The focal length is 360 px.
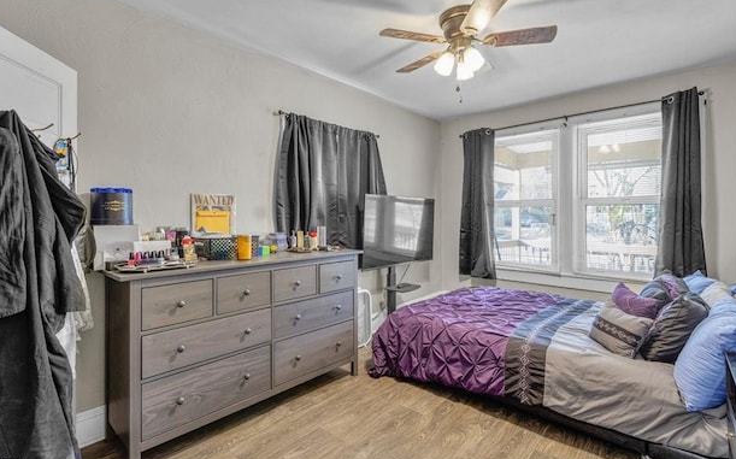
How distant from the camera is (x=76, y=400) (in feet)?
6.32

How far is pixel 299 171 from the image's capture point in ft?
9.70

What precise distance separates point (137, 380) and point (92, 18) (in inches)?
76.9

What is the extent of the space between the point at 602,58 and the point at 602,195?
1.36 metres

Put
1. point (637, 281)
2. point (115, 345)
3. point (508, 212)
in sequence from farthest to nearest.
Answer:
1. point (508, 212)
2. point (637, 281)
3. point (115, 345)

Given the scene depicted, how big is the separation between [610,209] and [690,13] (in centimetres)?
179

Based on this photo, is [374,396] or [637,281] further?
[637,281]

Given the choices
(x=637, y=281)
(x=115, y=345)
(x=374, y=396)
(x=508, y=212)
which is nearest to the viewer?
(x=115, y=345)

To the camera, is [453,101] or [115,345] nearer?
[115,345]

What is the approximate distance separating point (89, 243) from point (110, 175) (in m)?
0.42

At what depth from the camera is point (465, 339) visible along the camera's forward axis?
7.64 ft

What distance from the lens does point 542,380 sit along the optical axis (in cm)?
204

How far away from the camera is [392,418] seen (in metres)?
2.19

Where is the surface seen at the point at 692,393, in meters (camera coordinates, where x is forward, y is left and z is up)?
(1.58, -1.46, -0.74)

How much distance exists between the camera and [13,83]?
1571 mm

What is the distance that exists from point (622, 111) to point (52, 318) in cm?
434

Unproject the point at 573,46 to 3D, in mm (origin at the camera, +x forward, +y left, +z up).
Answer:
(2603, -1517, 1347)

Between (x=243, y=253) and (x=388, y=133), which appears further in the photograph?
(x=388, y=133)

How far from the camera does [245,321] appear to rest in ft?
6.85

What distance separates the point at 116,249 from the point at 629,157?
4235mm

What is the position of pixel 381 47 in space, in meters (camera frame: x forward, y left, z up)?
(2.65, -0.10, 1.35)

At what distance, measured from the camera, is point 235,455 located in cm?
185

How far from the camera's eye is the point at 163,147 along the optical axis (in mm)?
2263
